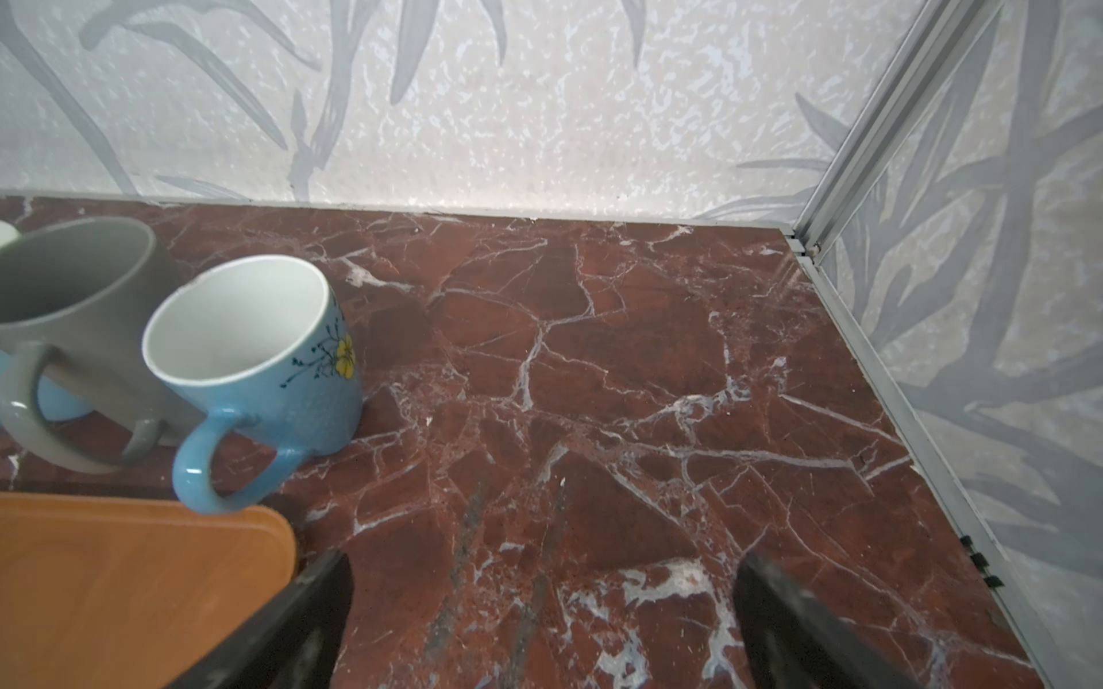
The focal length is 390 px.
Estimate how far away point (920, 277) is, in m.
0.35
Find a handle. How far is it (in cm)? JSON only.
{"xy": [193, 489], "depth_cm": 16.2}
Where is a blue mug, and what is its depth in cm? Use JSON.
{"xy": [247, 340], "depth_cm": 23.5}
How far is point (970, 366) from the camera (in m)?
0.31
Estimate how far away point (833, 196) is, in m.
0.41
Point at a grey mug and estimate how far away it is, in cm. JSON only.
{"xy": [89, 274], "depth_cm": 22.7}
